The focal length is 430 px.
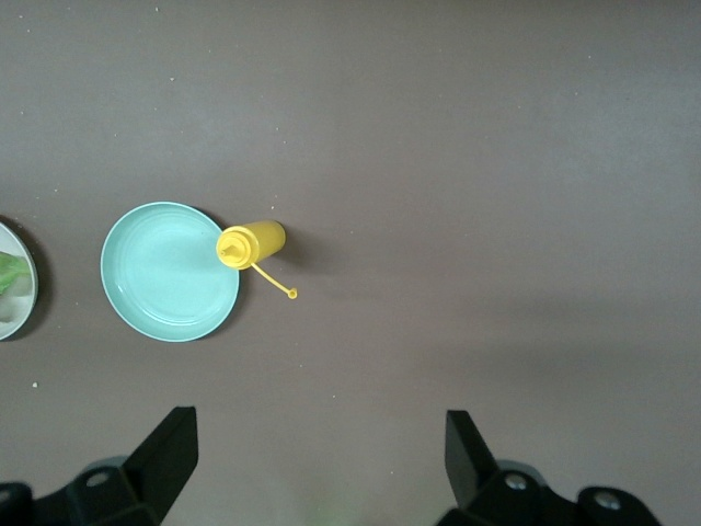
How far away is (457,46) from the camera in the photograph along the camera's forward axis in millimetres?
543

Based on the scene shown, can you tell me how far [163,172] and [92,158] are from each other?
0.105 meters

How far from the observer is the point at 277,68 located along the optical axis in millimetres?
560

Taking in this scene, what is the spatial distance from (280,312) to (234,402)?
0.532ft

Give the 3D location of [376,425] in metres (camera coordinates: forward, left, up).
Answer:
(0.636, -0.035, -0.242)

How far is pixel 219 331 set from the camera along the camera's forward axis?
0.626 meters

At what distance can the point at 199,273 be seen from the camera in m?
0.605

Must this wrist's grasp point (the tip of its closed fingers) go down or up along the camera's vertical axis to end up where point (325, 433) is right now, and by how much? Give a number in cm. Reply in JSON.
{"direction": "down", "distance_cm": 19.7}

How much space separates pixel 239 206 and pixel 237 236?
0.505 ft

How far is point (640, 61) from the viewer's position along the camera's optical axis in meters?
0.534

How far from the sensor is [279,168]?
0.581m

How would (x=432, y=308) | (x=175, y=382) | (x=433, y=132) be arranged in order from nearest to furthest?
(x=433, y=132)
(x=432, y=308)
(x=175, y=382)

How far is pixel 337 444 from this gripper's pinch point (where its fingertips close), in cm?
52.7

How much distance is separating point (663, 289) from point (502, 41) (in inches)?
15.78

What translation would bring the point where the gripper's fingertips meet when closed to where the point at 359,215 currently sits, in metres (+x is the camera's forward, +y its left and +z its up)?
(0.421, -0.020, 0.128)

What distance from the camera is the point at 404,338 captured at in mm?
611

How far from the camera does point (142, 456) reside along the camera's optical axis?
0.116 m

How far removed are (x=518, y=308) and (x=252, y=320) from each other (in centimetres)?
38.1

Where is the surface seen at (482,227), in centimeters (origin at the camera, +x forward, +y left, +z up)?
(57.9, -17.7, 5.1)

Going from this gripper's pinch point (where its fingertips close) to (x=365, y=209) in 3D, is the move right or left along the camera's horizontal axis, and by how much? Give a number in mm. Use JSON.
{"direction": "right", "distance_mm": 27}

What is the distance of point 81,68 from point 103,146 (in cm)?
10.5

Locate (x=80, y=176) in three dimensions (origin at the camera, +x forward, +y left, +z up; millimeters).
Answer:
(599, 389, 125)

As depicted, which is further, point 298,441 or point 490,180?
point 298,441

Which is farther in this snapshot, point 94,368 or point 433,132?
point 94,368

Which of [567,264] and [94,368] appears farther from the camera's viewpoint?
[94,368]

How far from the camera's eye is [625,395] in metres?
0.606

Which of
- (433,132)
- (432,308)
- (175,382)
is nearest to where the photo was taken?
(433,132)
